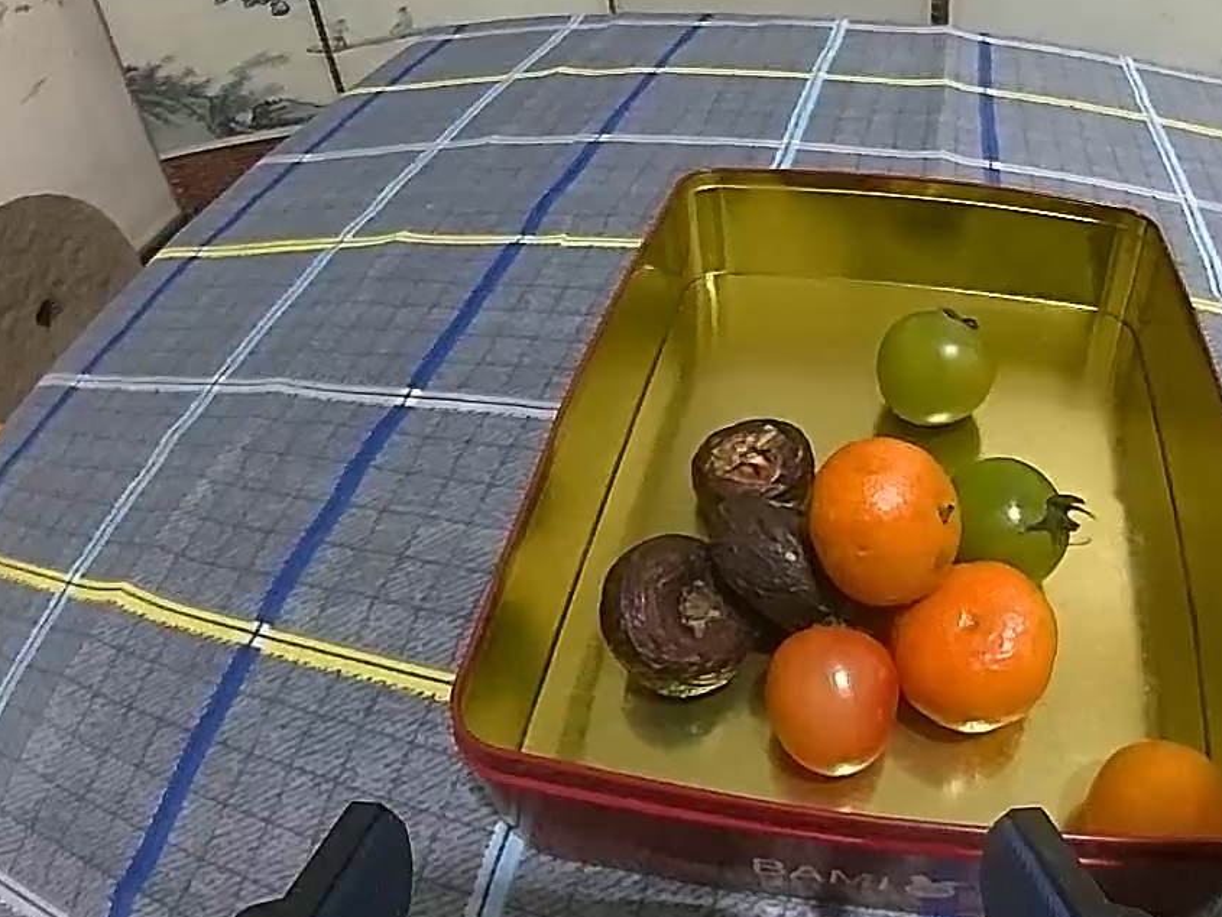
1. With a horizontal ruler's zero at the left edge of the photo, which has the smaller reading, the red tomato near (830, 700) or the round grey stone disc near (25, 300)?
the round grey stone disc
2. Would the red tomato near (830, 700) need a longer hook than the round grey stone disc near (25, 300) to pull it in to the camera?
no
3. Would the red tomato near (830, 700) take up less of the picture if it were relocated to the round grey stone disc near (25, 300)'s position?
yes
4. If you read the image row by row starting at the top edge, which of the round grey stone disc near (25, 300) or the red tomato near (830, 700) comes up first?
the round grey stone disc
5. Which side of the round grey stone disc near (25, 300), right or left from the camera's view, is nearer to the red tomato near (830, 700) for a hand to reach in?
right
